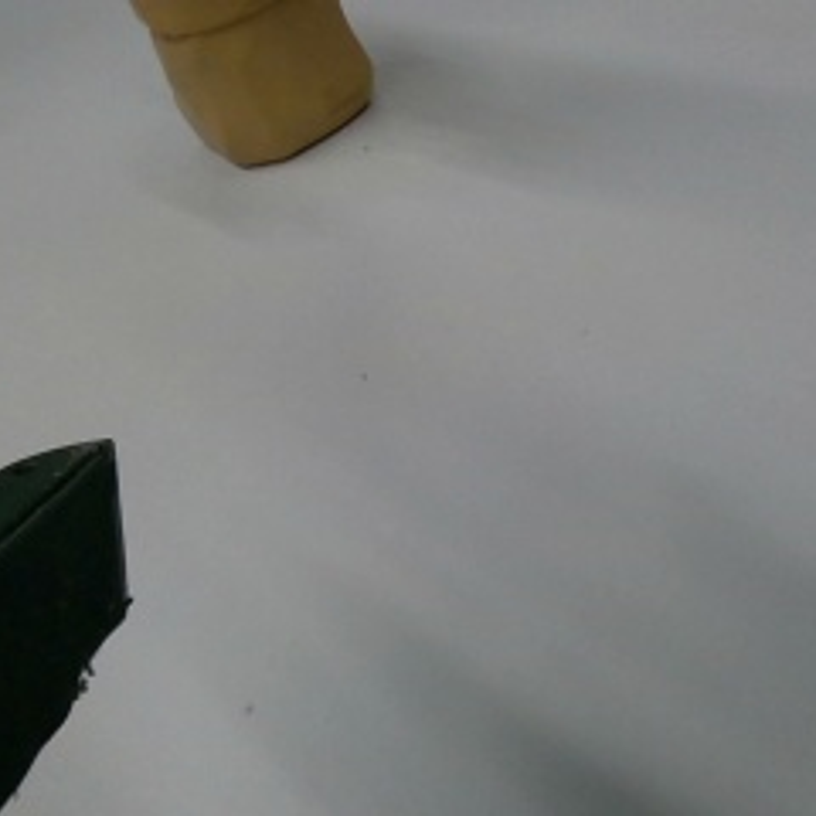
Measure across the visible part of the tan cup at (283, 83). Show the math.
Physical size ≈ 8.2 cm
Opposite edges: (171, 83), (372, 83)
Size in pixels = 372 − 171 = 201 px
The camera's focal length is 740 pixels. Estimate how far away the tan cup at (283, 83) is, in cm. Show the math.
Distance from the camera = focal length × physical size ÷ size in pixels = 740 × 8.2 ÷ 201 = 30.2 cm
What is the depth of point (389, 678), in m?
0.16
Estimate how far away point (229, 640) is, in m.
0.18
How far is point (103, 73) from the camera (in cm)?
41.8
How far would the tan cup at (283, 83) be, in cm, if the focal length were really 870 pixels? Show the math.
Distance from the camera = focal length × physical size ÷ size in pixels = 870 × 8.2 ÷ 201 = 35.5 cm
